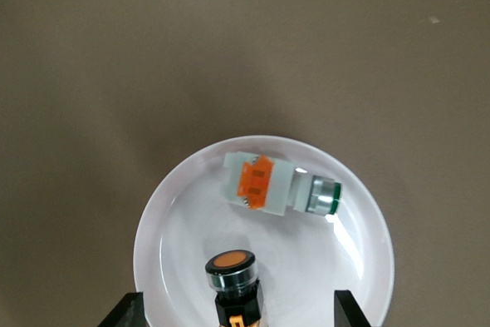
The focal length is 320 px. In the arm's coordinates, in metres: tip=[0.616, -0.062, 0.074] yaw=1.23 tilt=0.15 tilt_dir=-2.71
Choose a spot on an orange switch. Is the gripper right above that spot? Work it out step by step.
Orange switch: pixel (236, 299)
Where the gripper would land: (250, 270)
Error right in the picture ~ -0.010 m
Error up in the picture ~ -0.020 m
Picture right, in the arm's axes = (cos(yaw), sin(yaw)) = (cos(1.23), sin(1.23)) = (0.334, 0.942)
Picture up, in the arm's axes = (-sin(yaw), cos(yaw)) = (-0.942, 0.334)
Move = error right * picture right + error up * picture up = -0.010 * (0.334, 0.942) + (-0.020) * (-0.942, 0.334) = (0.015, -0.016) m
New position = tip + move = (0.616, -0.062) + (0.015, -0.016) = (0.631, -0.078) m
Distance to move = sqrt(0.015**2 + (-0.016)**2) = 0.022 m
Lined up (within 0.02 m)? 0.022 >= 0.02, so no
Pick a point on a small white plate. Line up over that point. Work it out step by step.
Small white plate: pixel (171, 227)
Where the gripper would land: (250, 270)
Error right in the picture ~ -0.064 m
Error up in the picture ~ 0.023 m
Picture right, in the arm's axes = (cos(yaw), sin(yaw)) = (cos(1.23), sin(1.23)) = (0.334, 0.942)
Picture up, in the arm's axes = (-sin(yaw), cos(yaw)) = (-0.942, 0.334)
Move = error right * picture right + error up * picture up = -0.064 * (0.334, 0.942) + 0.023 * (-0.942, 0.334) = (-0.043, -0.053) m
New position = tip + move = (0.616, -0.062) + (-0.043, -0.053) = (0.573, -0.115) m
Distance to move = sqrt((-0.043)**2 + (-0.053)**2) = 0.068 m
Already lined up (within 0.02 m)? 0.068 >= 0.02, so no
